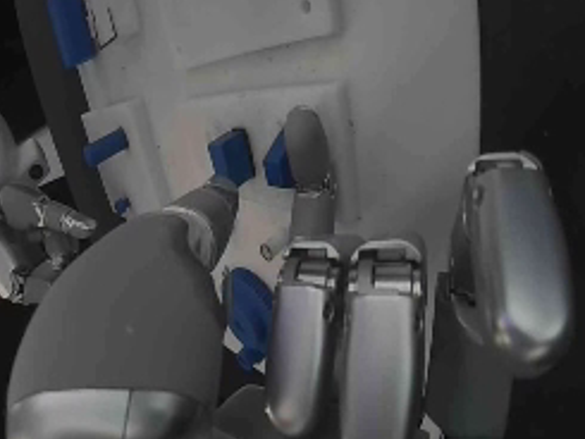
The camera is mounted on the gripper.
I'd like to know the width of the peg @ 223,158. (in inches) 0.8 in
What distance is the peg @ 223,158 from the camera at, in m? 0.153 m
